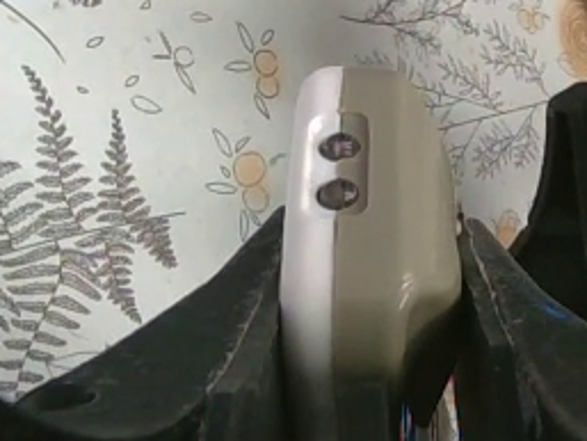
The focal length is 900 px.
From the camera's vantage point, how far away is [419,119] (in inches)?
4.71

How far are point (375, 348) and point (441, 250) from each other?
0.016 metres

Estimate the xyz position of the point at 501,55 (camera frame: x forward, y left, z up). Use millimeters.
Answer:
(377, -90, 71)

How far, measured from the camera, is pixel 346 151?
0.371 ft

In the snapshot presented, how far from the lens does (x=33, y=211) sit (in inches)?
9.79

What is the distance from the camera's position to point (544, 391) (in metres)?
0.077

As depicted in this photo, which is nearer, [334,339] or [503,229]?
[334,339]

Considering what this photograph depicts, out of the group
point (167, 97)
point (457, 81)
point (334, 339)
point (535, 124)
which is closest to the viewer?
point (334, 339)

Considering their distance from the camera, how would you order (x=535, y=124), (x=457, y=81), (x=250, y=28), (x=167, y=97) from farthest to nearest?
(x=535, y=124) → (x=457, y=81) → (x=250, y=28) → (x=167, y=97)

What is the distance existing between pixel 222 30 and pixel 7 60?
7.1cm

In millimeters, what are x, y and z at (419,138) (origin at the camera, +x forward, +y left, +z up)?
(117, -17, 11)

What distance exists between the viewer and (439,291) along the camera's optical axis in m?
0.107

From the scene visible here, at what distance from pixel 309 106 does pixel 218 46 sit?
0.174 meters

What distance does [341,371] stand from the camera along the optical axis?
0.339 feet

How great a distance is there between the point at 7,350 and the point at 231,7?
12.5cm

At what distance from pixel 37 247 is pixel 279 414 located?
0.158 metres

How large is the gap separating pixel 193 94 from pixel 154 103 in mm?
14

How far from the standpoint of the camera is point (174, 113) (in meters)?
0.277

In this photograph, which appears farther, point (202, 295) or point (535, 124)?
point (535, 124)

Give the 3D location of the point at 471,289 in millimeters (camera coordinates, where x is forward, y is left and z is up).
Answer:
(110, -22, -8)

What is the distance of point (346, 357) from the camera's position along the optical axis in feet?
0.336

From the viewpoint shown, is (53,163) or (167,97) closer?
(53,163)

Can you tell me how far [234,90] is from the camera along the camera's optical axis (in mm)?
291
